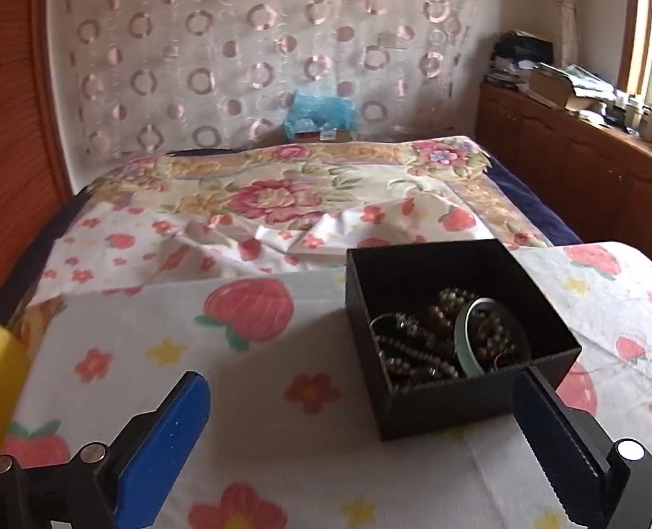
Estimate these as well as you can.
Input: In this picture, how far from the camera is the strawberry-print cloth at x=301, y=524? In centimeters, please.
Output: Maybe 16.7 cm.
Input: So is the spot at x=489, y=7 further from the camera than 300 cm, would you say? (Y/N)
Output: N
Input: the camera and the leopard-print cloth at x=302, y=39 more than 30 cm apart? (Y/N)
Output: I can't find the leopard-print cloth in this picture.
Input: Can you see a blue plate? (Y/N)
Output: N
